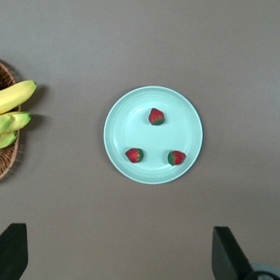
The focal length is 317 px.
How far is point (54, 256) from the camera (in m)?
0.694
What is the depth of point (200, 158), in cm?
65.8
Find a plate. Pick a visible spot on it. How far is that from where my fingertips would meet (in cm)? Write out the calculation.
Where the fingertips would meet: pixel (120, 244), depth ≈ 16.4 cm
Plate: pixel (121, 158), depth ≈ 65.5 cm
Ahead = object depth - fingertip depth = 65.5 - 16.4 = 49.1 cm
Right of the fingertips ≈ -2.8 cm
Down from the fingertips ≈ 0.7 cm
Straight-line distance = √(ahead² + right² + down²) = √(49.1² + (-2.8)² + 0.7²) = 49.2 cm
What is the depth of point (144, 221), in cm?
67.7
